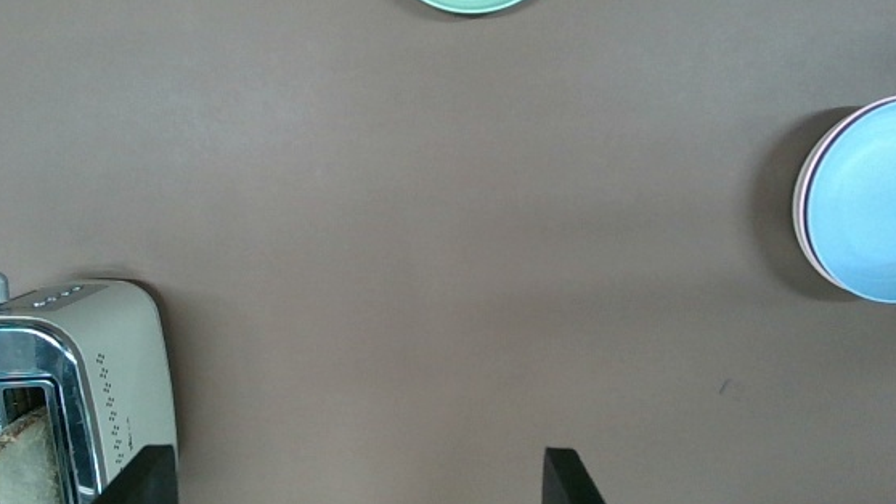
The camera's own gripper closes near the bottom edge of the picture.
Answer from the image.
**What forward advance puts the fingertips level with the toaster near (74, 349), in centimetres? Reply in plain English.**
Ignoring sideways offset, the toaster near (74, 349) is ahead of the fingertips along the gripper's axis by 33.1 centimetres.

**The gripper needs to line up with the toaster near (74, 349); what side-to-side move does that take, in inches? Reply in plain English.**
To line the gripper up with the toaster near (74, 349), it needs to move 9.9 inches left.

